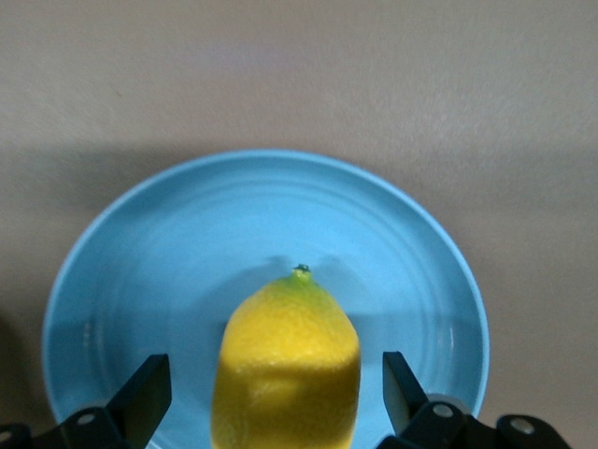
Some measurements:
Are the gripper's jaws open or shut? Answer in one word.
Open
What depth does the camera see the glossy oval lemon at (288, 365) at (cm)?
Close to 13.3 centimeters.
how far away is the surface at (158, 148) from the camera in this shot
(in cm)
Roughly 17.1 centimeters.
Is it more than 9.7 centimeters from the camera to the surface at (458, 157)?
yes
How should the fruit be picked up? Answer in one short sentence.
Grip it gently around its sides so the skin isn't bruised.
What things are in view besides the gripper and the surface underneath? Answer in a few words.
A lemon and a blue plate
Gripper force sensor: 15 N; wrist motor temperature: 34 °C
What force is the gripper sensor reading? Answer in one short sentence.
The gripper force sensor reads 15 N.
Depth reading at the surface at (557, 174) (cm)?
Depth: 17.5 centimeters.
